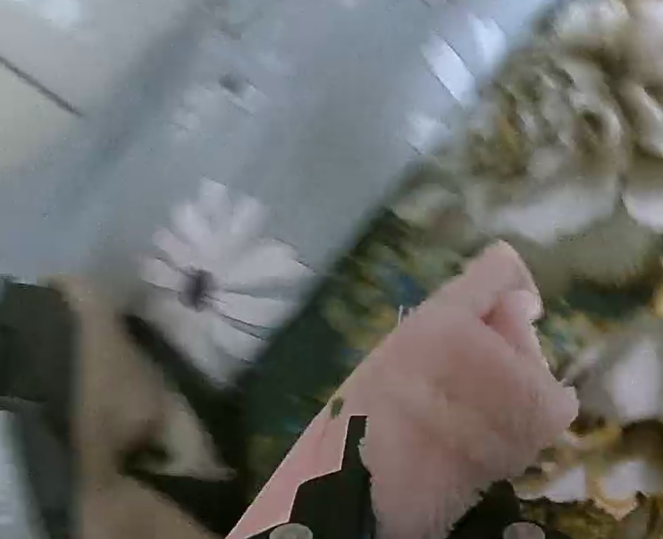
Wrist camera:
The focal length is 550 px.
estimated depth of the surface at column 507, row 221 - 32.8 cm.
the surface at column 345, row 324 depth value - 38.6 cm.
the surface at column 257, row 238 ↔ the surface at column 42, row 430 distance - 21.9 cm.
less depth (the surface at column 644, row 190 vs the surface at column 375, row 82) - The surface at column 644, row 190.
the surface at column 257, row 238 camera distance - 42.8 cm.
the surface at column 1, row 11 depth from viewpoint - 117.5 cm.
Euclidean distance the surface at column 507, row 221 to the surface at column 345, row 324 - 13.4 cm.
lens-to-surface at column 42, row 430 distance - 33.5 cm.
